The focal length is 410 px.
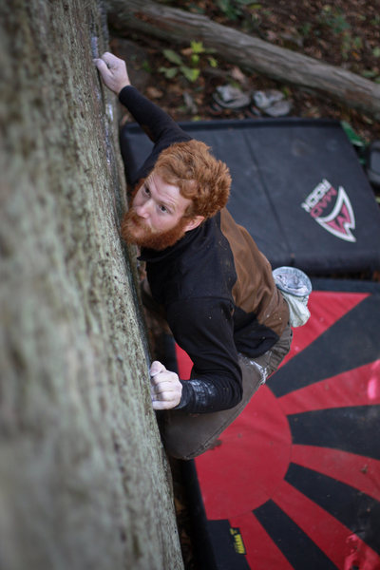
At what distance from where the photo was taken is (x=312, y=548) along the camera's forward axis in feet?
7.25

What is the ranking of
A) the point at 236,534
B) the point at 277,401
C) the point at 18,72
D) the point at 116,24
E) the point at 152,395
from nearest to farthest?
the point at 18,72
the point at 152,395
the point at 236,534
the point at 277,401
the point at 116,24

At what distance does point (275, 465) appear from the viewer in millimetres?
2471

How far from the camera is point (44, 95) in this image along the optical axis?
71cm

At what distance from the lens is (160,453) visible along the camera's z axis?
4.79 ft

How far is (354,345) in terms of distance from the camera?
3086mm

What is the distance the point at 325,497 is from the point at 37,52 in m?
2.58

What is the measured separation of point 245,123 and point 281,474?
301 centimetres

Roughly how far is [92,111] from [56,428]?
3.97ft

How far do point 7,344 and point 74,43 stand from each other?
3.67 feet

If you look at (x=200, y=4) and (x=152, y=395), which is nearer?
(x=152, y=395)

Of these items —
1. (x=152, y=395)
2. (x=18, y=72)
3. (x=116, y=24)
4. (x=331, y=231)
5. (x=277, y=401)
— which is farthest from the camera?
(x=116, y=24)

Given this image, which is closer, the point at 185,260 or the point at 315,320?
the point at 185,260

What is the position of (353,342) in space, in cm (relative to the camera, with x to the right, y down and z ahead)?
(124, 44, 310)

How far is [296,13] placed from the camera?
5117mm

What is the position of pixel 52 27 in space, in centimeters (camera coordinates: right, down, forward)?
(-31, -58, 92)

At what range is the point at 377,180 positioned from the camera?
159 inches

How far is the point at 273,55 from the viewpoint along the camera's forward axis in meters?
4.35

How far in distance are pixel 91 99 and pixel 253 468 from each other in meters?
2.13

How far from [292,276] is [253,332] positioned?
1.77ft

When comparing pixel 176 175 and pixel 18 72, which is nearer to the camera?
pixel 18 72

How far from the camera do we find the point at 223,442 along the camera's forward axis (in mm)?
2482

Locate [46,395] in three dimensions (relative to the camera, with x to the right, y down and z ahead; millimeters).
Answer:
(-189, 145, 536)
